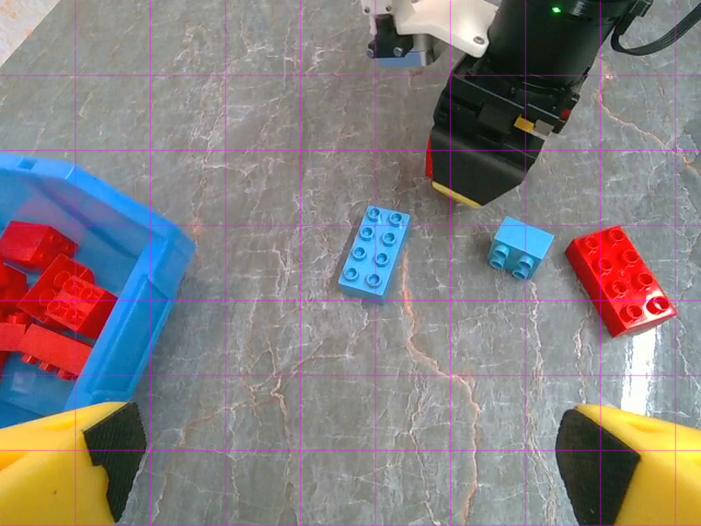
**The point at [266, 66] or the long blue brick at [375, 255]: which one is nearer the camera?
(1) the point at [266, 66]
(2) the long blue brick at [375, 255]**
2

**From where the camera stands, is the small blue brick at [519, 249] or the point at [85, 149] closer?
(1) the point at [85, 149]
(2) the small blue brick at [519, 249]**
2

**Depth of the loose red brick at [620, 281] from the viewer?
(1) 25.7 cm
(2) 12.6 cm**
1

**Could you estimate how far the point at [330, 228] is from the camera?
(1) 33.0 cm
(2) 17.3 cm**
1

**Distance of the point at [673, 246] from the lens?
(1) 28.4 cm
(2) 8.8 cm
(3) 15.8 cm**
1

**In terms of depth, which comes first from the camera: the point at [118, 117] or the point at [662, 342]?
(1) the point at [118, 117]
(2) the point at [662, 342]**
2

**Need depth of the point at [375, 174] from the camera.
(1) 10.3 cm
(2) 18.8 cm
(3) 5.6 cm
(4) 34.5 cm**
4

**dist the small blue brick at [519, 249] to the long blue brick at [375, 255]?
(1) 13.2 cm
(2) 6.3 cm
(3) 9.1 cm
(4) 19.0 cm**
3

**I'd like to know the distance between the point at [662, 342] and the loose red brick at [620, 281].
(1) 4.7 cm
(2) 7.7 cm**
1

